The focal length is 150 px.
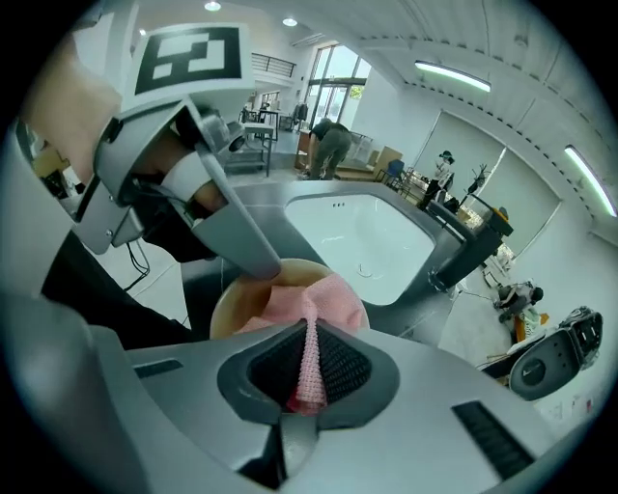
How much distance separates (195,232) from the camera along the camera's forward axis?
6.7cm

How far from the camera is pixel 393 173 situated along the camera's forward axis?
3.03 meters

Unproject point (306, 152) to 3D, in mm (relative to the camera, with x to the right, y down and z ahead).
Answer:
(-104, -1615, 2223)

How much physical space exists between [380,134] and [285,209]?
4.35 m

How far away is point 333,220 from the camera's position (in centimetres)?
44.5

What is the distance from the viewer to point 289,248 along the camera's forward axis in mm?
213

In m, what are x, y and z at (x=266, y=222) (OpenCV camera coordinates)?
(-0.080, -0.043, 0.242)

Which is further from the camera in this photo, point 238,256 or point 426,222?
point 426,222

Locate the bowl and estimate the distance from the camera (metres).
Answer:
(230, 307), 0.105 metres

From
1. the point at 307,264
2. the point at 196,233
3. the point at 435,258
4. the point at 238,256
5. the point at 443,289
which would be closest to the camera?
the point at 196,233

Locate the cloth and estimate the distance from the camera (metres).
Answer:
(323, 293), 0.124 metres

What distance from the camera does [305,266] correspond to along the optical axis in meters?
0.14

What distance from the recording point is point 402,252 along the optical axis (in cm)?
43.1

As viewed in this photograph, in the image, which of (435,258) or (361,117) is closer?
(435,258)

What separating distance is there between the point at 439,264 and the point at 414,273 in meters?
0.12

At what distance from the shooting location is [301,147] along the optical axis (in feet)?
7.27

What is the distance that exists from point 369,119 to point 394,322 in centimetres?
474.7

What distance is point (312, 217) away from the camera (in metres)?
0.39

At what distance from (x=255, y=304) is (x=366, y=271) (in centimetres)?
36.6
